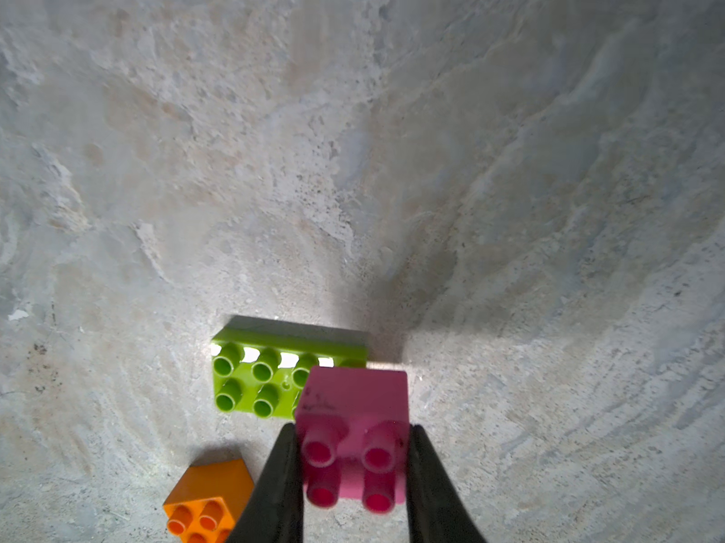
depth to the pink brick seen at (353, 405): 3.2 inches
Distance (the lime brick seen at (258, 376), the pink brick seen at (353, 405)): 2.2 inches
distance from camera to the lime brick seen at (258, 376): 4.8 inches
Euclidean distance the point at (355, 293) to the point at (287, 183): 1.9 inches
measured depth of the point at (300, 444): 3.1 inches
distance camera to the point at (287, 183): 4.5 inches
